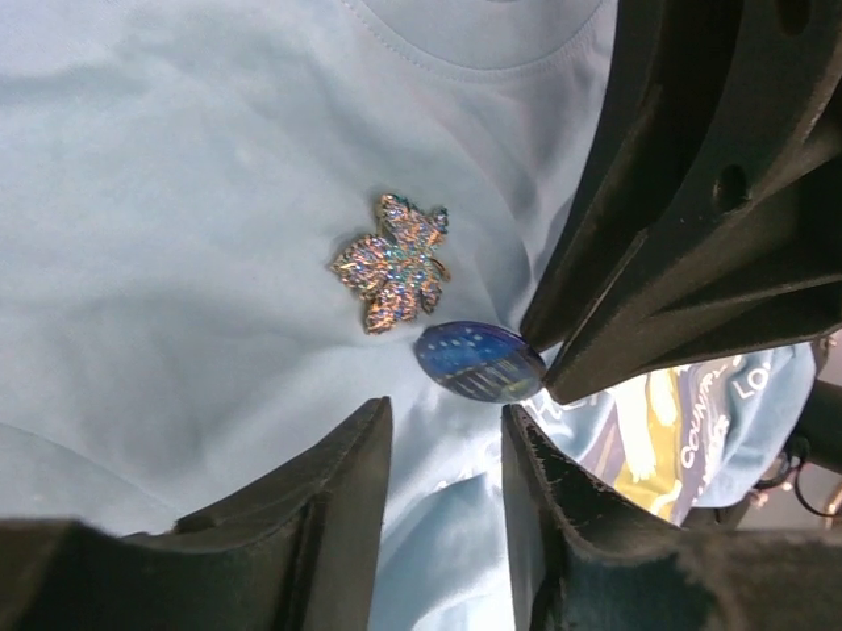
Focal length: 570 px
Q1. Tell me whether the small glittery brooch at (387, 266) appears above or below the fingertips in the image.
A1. above

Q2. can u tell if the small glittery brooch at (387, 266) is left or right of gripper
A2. left

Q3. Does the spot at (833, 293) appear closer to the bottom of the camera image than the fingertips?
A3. no

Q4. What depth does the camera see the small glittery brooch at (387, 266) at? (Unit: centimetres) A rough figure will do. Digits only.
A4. 17

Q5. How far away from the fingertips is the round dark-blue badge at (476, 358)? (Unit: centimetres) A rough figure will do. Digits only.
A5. 3

